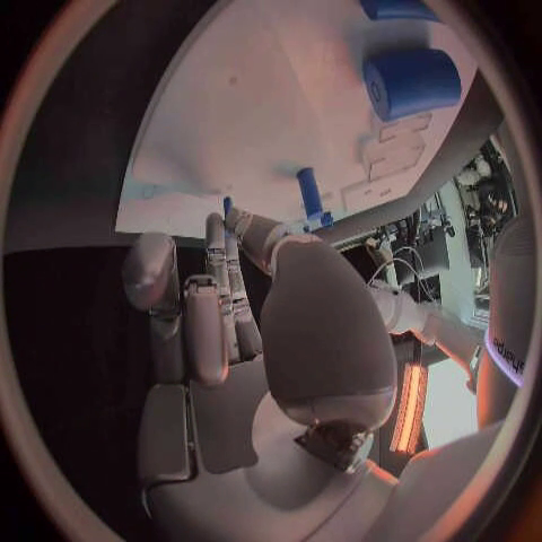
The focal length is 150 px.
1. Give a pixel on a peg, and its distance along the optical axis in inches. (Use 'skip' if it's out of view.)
(307, 195), 4.9 inches
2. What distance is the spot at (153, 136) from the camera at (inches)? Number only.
2.6
